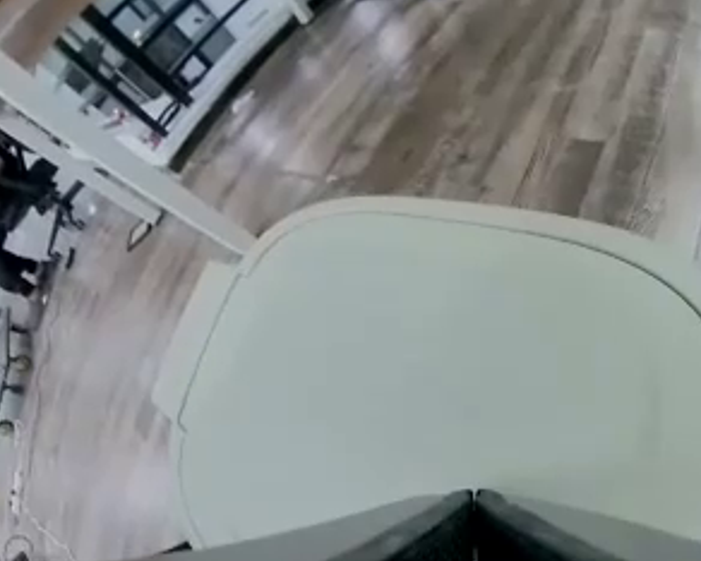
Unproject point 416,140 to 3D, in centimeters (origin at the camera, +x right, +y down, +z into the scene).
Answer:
(13.7, -32.3, 80.6)

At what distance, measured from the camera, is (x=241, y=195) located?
1124mm

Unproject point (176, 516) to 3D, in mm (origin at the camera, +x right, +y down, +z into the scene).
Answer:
(-443, 526, 770)

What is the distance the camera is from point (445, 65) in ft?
2.914

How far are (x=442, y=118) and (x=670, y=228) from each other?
55.4 cm

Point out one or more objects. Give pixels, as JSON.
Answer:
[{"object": "lid", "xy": [457, 356]}]

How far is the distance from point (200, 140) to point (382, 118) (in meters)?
0.968

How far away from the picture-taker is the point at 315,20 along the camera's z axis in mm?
1568

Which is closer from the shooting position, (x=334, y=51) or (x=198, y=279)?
(x=198, y=279)

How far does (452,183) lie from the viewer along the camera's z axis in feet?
2.269

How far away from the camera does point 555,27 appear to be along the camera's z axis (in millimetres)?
750

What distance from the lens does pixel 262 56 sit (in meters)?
1.625

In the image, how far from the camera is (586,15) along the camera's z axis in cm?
71.8

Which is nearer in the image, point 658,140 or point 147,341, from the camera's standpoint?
point 658,140

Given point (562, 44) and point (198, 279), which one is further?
point (198, 279)

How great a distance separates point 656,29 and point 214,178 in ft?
4.515

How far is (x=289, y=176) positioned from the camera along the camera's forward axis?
3.342 feet

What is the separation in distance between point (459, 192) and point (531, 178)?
5.54 inches
